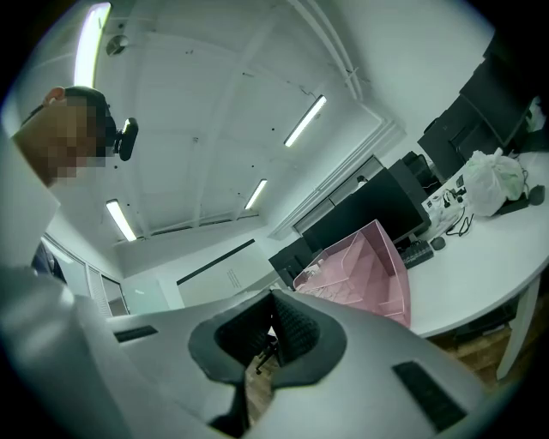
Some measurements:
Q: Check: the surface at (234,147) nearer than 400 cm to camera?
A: yes
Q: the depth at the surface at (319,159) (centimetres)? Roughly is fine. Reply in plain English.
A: Close to 314 cm.
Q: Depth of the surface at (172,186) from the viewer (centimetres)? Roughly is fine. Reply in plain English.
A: It's 220 cm away.
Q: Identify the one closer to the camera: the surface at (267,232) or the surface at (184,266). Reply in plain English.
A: The surface at (184,266) is in front.
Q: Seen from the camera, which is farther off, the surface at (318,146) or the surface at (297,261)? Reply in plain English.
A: The surface at (318,146) sits farther back.
